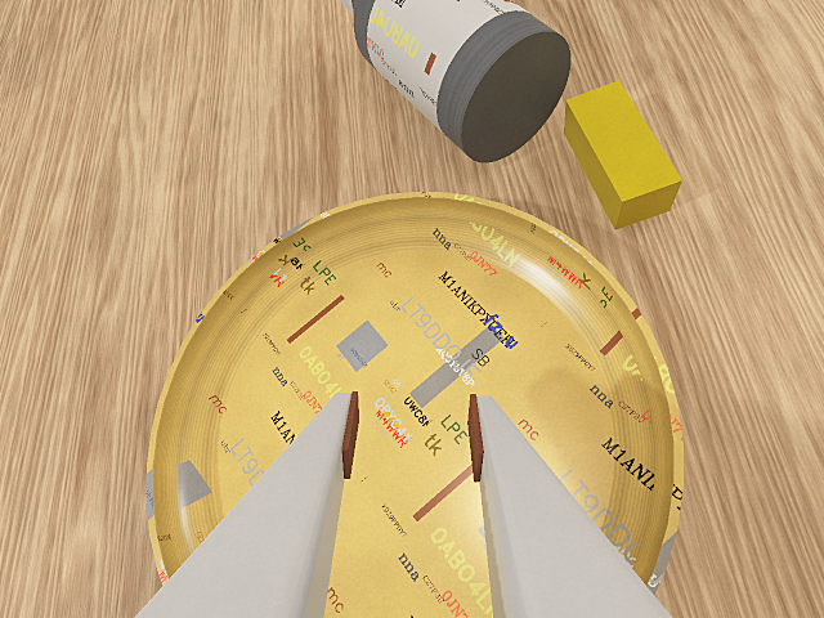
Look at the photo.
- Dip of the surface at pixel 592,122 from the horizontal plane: 0 deg
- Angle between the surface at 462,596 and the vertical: 90 deg
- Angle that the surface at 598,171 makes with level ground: 89 deg
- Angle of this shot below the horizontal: 64 deg
